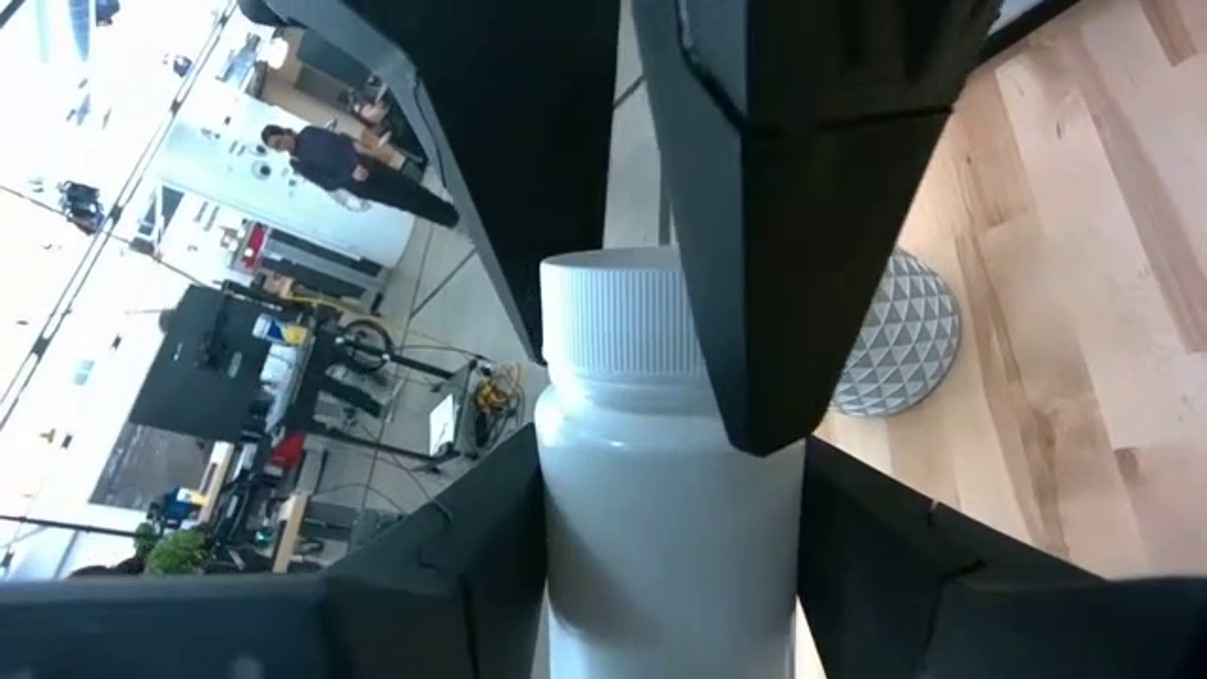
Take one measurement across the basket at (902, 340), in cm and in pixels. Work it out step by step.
Physical size: about 10.7 cm
Opposite edges: (877, 415), (936, 274)
Size in the image = sqrt((936 - 877)^2 + (415 - 274)^2) = 153 px
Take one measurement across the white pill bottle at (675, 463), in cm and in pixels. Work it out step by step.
Physical size: about 3.6 cm
Opposite edges: (540, 463), (802, 463)
Size in the image = 802 - 540 = 262 px
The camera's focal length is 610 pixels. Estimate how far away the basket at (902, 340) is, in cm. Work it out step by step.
Depth = focal length * physical size / size in the image = 610 * 10.7 / 153 = 42.7 cm
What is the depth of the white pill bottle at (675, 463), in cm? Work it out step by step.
Depth = focal length * physical size / size in the image = 610 * 3.6 / 262 = 8.4 cm
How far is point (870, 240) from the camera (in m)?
0.061
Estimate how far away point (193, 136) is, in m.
4.459
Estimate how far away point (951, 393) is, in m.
0.424
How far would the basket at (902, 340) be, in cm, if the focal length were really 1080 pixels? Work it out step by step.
Depth = focal length * physical size / size in the image = 1080 * 10.7 / 153 = 75.5 cm
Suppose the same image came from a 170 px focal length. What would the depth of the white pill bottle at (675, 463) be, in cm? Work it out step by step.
Depth = focal length * physical size / size in the image = 170 * 3.6 / 262 = 2.3 cm
